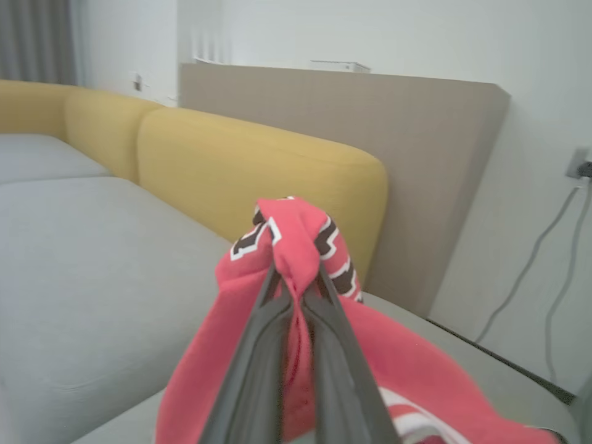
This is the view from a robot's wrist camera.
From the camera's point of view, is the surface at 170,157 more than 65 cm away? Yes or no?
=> Yes
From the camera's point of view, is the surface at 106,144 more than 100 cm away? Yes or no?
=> Yes
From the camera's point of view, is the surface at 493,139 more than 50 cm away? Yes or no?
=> Yes
